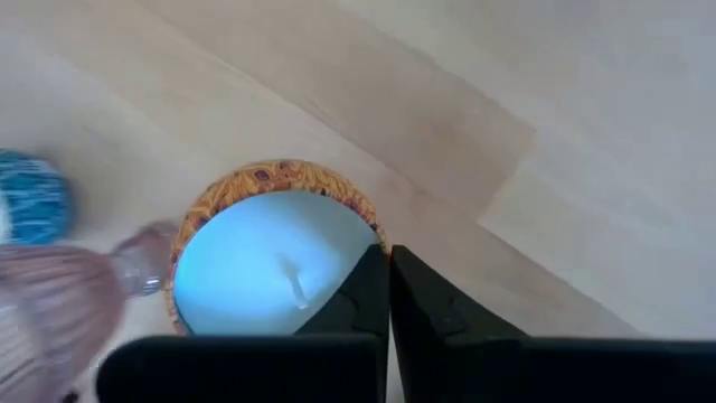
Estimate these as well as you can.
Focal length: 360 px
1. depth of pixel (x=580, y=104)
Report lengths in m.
Around 0.146 m.
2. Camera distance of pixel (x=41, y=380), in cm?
It's 11.8 cm away.
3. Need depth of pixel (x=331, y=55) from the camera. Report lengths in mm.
Pixel (x=331, y=55) sits about 164 mm away.
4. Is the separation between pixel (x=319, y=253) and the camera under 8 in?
yes
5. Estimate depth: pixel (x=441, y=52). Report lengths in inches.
Around 6.1 in.
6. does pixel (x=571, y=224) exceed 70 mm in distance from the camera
yes
